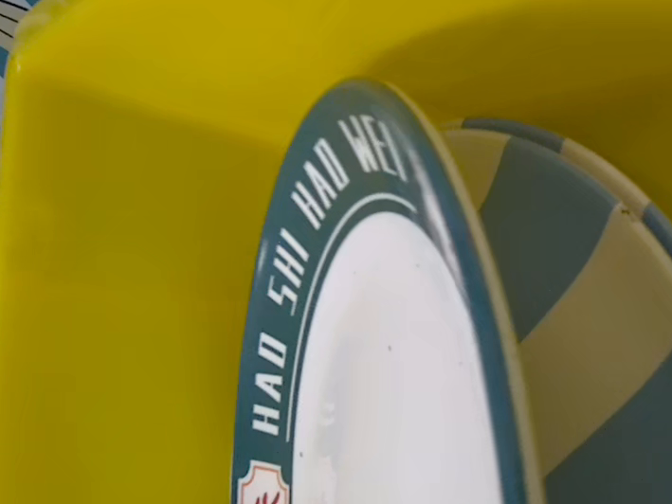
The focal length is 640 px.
the blue-and-white striped plates located at (645, 464) compared to the point at (237, 352), nearer: The blue-and-white striped plates located at (645, 464).
the point at (392, 218) distance from lens: 0.14 meters.
depth of the point at (508, 159): 0.16 meters.
more distant: the point at (185, 345) or the point at (584, 302): The point at (185, 345).
the point at (389, 305) camera range: 0.16 meters.
the point at (108, 338) depth from viewpoint: 0.24 meters.
